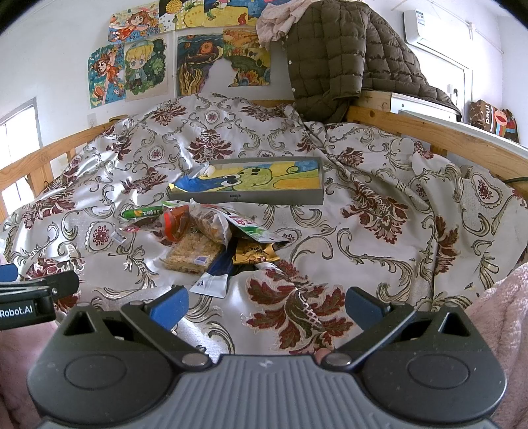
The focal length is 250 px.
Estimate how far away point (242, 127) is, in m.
0.863
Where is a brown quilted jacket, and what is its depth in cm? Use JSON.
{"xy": [343, 49], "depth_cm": 71.4}
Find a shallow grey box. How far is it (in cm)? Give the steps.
Pixel: (266, 175)
Edges: (176, 181), (323, 181)
Size in pixels = 323 − 176 = 147 px
Real size ≈ 37.3 cm
Depth = focal length × real size / size in pixels = 250 × 37.3 / 147 = 63.4 cm
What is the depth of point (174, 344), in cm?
6.0
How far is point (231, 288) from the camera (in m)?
0.287
